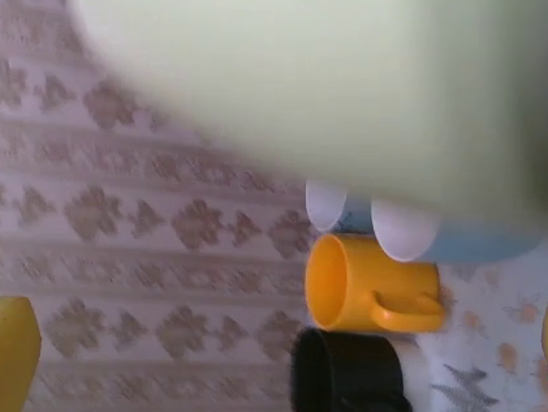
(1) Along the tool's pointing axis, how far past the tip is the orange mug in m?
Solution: The along-axis distance from the fingertips to the orange mug works out to 0.240 m.
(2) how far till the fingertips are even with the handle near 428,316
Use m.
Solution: The remaining forward travel before the fingers are even with the handle near 428,316 is 0.218 m.
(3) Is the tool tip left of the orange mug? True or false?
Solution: True.
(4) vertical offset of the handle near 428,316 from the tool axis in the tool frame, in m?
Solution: The gripper's vertical error to the handle near 428,316, expressed in its own frame, is 0.225 m down.
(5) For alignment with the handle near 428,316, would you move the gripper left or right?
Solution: To reach the handle near 428,316, the hand has to go right.
